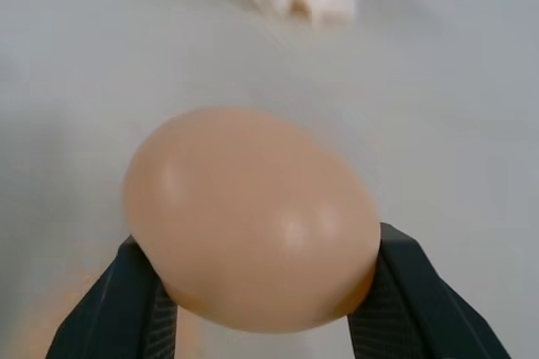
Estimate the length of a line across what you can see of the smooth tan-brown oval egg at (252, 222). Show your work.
Physical size ≈ 4.6 cm
Opposite edges: (132, 162), (362, 278)
Apparent size = √((362 - 132)² + (278 - 162)²) = 258 px
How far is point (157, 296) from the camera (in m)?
0.068
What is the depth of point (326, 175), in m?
0.075
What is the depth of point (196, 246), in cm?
6.9
